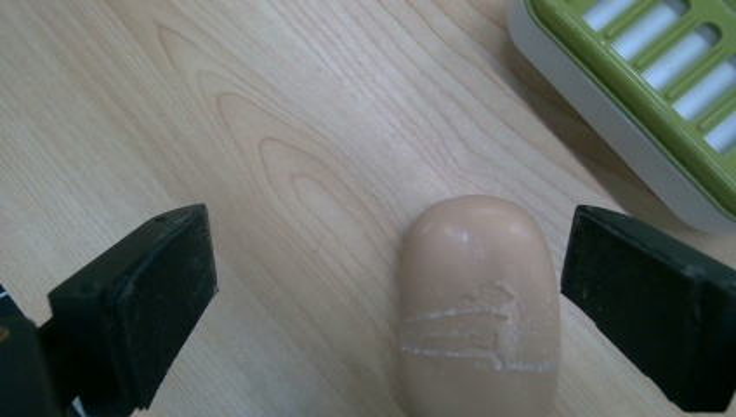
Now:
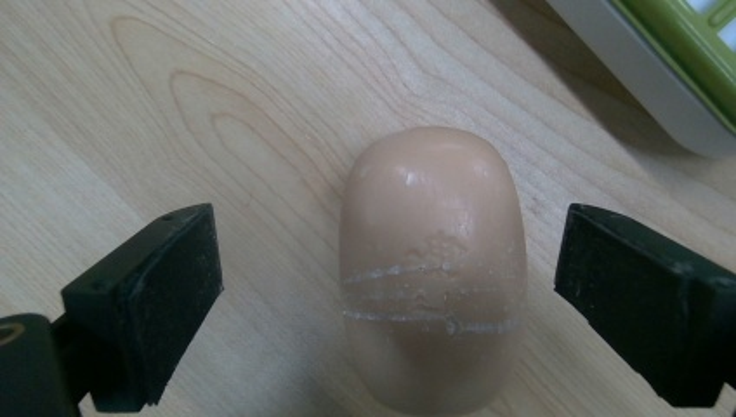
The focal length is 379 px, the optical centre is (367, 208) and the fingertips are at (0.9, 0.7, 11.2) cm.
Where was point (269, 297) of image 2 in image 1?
[328, 334]
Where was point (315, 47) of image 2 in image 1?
[381, 126]
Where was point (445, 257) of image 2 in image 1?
[494, 303]
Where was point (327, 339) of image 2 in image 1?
[376, 376]
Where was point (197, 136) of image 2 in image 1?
[277, 190]
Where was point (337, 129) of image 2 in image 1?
[397, 192]
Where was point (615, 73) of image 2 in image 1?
[625, 161]
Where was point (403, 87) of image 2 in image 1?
[453, 162]
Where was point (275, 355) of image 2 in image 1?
[329, 389]
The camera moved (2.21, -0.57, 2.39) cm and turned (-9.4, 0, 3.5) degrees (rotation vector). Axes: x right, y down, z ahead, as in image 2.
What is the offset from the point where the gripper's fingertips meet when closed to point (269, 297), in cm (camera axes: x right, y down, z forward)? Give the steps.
Match in image 1: (328, 334)
Lens distortion: small
Corrected for the turn = (328, 334) rotated by (9.4, 0, -3.5) degrees = (335, 270)
Disparity in x = 335 - 269 = 66 px
Pixels from centre = 335 - 367 = -32 px
Depth = (focal length * move right - pixels from centre * move ahead) / disparity = (379 * 2.21 - (-32) * 2.39) / 66 = (837.59 - (-76.48)) / 66 = 914.07 / 66 = 13.8 cm
Right of the camera = (x - centre x) * depth / focal length = (269 - 367) * 13.8 / 379 = -3.6 cm
Down from the camera = (y - centre y) * depth / focal length = (297 - 208) * 13.8 / 379 = 3.2 cm
Offset = (right, down, depth) - fingertips = (-3.6, 3.2, 13.8) - (0.9, 0.7, 11.2) = (-4.5, 2.5, 2.6) cm
Between the fingers? no
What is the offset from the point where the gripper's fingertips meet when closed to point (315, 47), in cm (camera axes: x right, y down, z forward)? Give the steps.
Match in image 1: (381, 126)
Lens distortion: small
Corrected for the turn = (381, 126) rotated by (9.4, 0, -3.5) degrees = (374, 57)
Disparity in x = 374 - 315 = 59 px
Pixels from centre = 374 - 367 = 7 px
Depth = (focal length * move right - pixels from centre * move ahead) / disparity = (379 * 2.21 - 7 * 2.39) / 59 = (837.59 - 16.73) / 59 = 820.86 / 59 = 13.9 cm
Right of the camera = (x - centre x) * depth / focal length = (315 - 367) * 13.9 / 379 = -1.9 cm
Down from the camera = (y - centre y) * depth / focal length = (47 - 208) * 13.9 / 379 = -5.9 cm
Offset = (right, down, depth) - fingertips = (-1.9, -5.9, 13.9) - (0.9, 0.7, 11.2) = (-2.8, -6.6, 2.7) cm
Between the fingers? no
